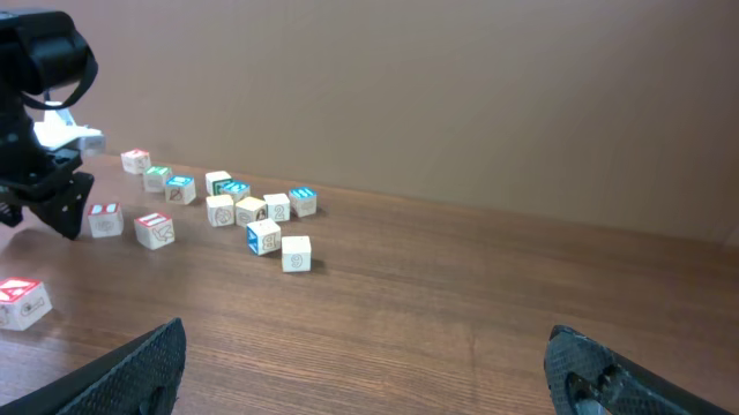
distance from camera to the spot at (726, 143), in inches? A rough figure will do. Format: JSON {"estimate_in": 21}
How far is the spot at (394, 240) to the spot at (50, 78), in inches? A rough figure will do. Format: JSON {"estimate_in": 16}
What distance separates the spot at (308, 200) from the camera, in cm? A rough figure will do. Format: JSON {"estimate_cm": 53}
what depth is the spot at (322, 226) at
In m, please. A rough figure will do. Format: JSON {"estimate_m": 0.52}
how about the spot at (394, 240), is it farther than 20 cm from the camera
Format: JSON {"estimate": true}
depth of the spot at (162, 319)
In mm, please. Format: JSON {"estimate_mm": 333}
